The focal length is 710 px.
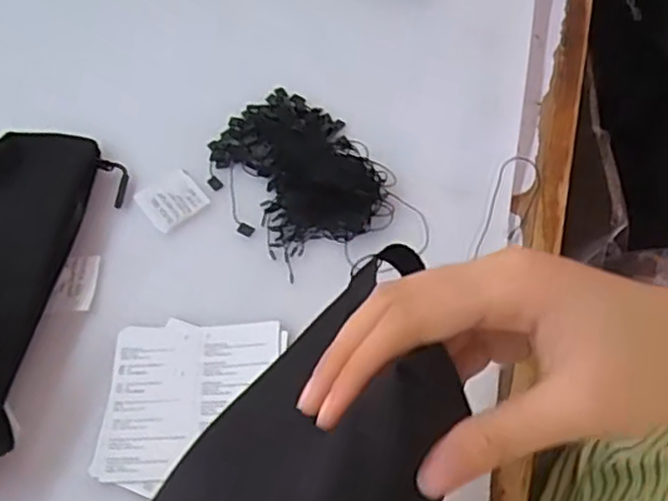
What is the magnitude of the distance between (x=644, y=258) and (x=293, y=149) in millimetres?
341

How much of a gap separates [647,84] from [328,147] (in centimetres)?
40.8

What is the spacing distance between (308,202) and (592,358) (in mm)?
261

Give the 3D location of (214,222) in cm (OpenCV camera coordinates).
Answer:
(-7.9, -1.9, 46.9)

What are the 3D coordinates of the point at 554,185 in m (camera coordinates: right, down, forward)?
(0.146, -0.043, 0.470)

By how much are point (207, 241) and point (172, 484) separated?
0.703 feet

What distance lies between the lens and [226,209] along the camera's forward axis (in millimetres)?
473

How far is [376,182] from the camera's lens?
1.496 ft

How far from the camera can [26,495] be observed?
391 mm

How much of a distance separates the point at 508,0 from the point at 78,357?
42.3 cm

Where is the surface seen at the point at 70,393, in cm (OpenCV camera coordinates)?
(-15.5, 8.5, 41.8)

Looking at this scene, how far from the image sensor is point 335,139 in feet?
1.597

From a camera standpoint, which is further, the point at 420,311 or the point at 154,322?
the point at 154,322

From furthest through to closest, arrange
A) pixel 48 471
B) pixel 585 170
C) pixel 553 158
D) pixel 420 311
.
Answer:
pixel 585 170 > pixel 553 158 > pixel 48 471 > pixel 420 311

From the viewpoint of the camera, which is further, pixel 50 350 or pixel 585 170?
pixel 585 170

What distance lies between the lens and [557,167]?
474mm

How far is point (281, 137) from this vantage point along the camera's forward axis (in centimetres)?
48.4

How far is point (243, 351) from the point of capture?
42.0cm

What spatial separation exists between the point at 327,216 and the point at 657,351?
25.4cm

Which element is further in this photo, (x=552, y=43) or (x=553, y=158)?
(x=552, y=43)

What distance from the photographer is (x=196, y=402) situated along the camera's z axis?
406 mm

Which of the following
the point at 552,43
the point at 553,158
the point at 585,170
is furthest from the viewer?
the point at 585,170

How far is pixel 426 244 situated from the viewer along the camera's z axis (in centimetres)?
44.7
